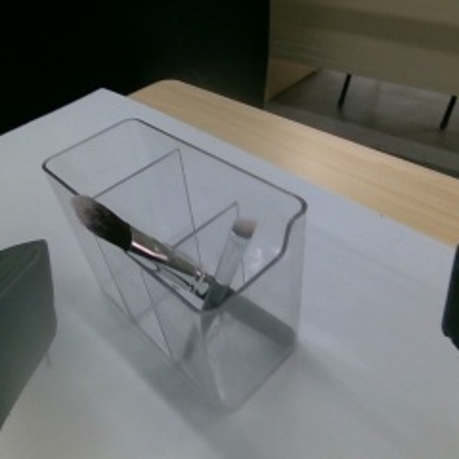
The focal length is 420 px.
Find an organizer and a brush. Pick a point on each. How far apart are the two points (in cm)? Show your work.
Organizer: at (180, 194), depth ≈ 22.9 cm
Brush: at (98, 218), depth ≈ 14.9 cm
Gap across the image ≈ 2.8 cm
Depth gap = 22.9 - 14.9 = 8.0 cm
Straight-line distance = √(gap across the image² + depth gap²) = √(2.8² + 8.0²) = 8.5 cm
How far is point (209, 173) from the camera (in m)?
0.206
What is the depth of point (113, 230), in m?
0.152
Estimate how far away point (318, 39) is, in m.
1.398
